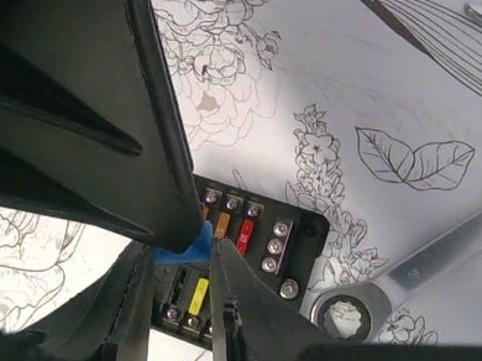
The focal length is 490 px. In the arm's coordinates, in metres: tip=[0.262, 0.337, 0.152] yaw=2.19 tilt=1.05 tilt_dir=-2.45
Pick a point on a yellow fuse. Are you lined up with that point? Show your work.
Yellow fuse: pixel (200, 294)
Going straight down, the gripper lands at: (168, 250)
Offset right in the image ~ -0.002 m
Offset up in the image ~ -0.017 m
Image right, in the arm's axes = (cos(yaw), sin(yaw)) = (cos(2.19), sin(2.19)) = (-0.580, 0.814)
Image up, in the arm's axes = (-sin(yaw), cos(yaw)) = (-0.814, -0.580)
Move = offset right * image right + offset up * image up = -0.002 * (-0.580, 0.814) + (-0.017) * (-0.814, -0.580) = (0.015, 0.008) m
Target = tip + move = (0.262, 0.337) + (0.015, 0.008) = (0.277, 0.345) m
Length of the move = sqrt(0.015**2 + 0.008**2) = 0.017 m
Lined up (within 0.02 m)? 0.017 < 0.02, so yes
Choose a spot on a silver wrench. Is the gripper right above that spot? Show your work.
Silver wrench: pixel (376, 297)
Going straight down, the gripper lands at: (168, 250)
Offset right in the image ~ 0.092 m
Offset up in the image ~ -0.020 m
Image right, in the arm's axes = (cos(yaw), sin(yaw)) = (cos(2.19), sin(2.19)) = (-0.580, 0.814)
Image up, in the arm's axes = (-sin(yaw), cos(yaw)) = (-0.814, -0.580)
Move = offset right * image right + offset up * image up = 0.092 * (-0.580, 0.814) + (-0.020) * (-0.814, -0.580) = (-0.037, 0.086) m
Target = tip + move = (0.262, 0.337) + (-0.037, 0.086) = (0.225, 0.423) m
Length of the move = sqrt((-0.037)**2 + 0.086**2) = 0.094 m
Lined up (within 0.02 m)? 0.094 >= 0.02, so no
